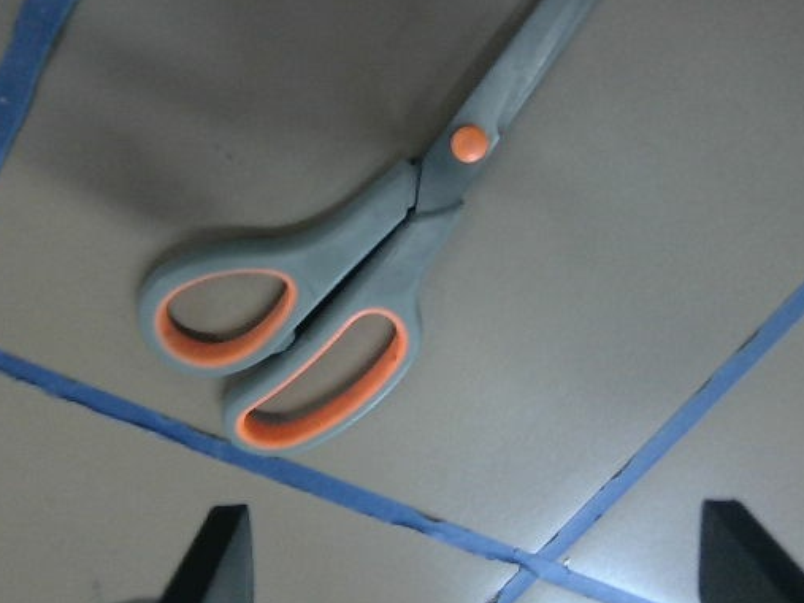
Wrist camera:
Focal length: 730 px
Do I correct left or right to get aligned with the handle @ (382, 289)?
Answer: left
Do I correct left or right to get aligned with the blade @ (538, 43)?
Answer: right
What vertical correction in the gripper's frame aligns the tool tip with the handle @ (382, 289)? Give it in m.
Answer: 0.042 up
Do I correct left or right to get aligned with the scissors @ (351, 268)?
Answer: left
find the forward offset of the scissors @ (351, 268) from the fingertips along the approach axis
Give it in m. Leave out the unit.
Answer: 0.057
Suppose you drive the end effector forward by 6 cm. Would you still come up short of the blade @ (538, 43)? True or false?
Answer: false
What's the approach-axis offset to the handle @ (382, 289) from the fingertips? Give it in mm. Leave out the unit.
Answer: 60
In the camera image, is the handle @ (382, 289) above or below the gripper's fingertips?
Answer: above
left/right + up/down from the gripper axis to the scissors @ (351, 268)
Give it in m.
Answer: 0.031 to the left and 0.048 up
